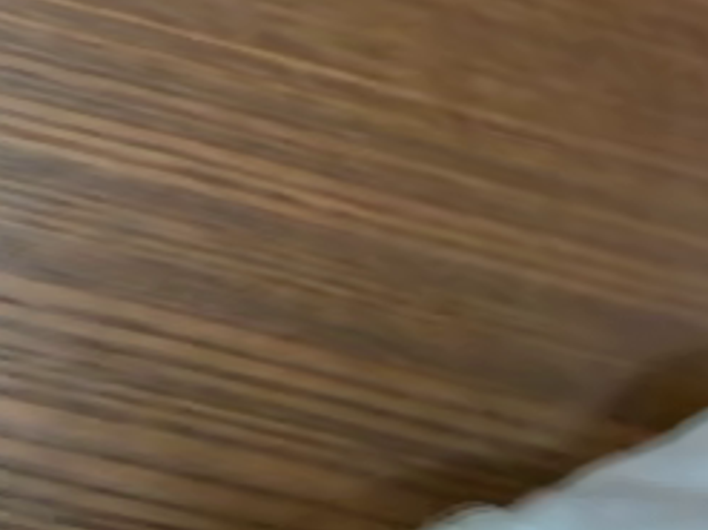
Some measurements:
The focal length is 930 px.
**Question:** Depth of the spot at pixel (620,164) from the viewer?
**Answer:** Close to 0.13 metres.

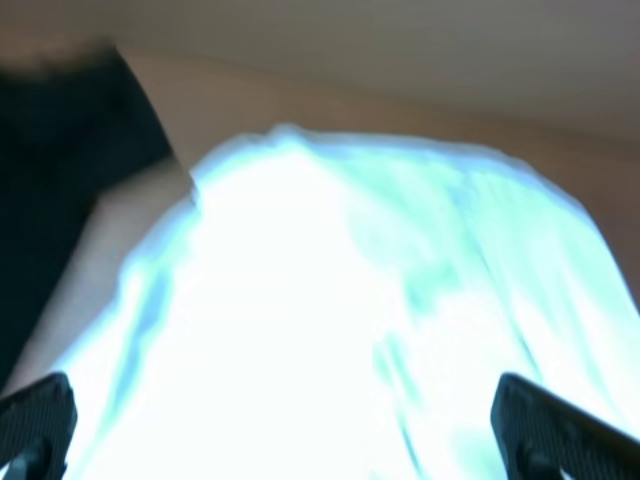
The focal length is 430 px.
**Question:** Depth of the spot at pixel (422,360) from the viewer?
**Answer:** Close to 0.30 metres.

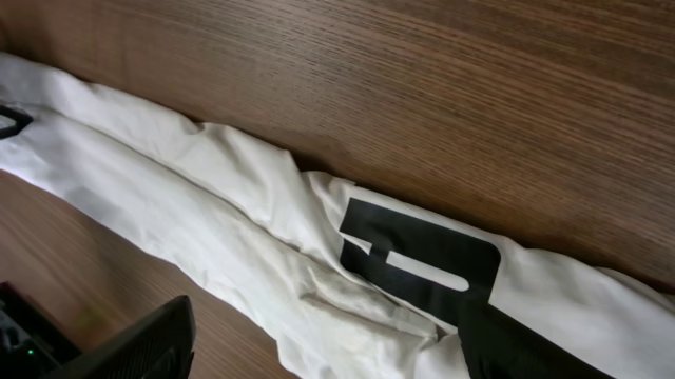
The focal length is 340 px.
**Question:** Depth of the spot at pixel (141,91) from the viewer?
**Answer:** Close to 0.28 metres.

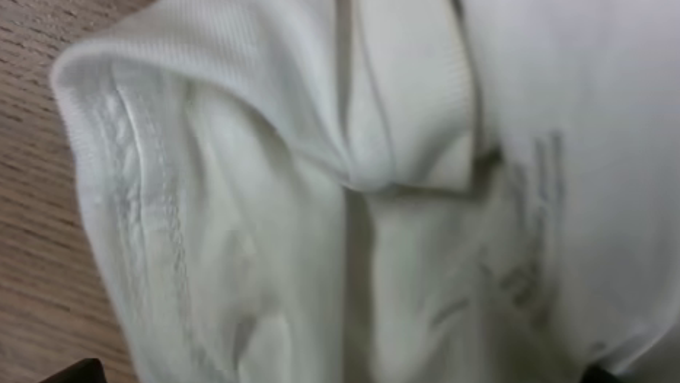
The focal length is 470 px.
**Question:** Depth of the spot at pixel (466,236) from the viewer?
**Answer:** Close to 0.10 metres.

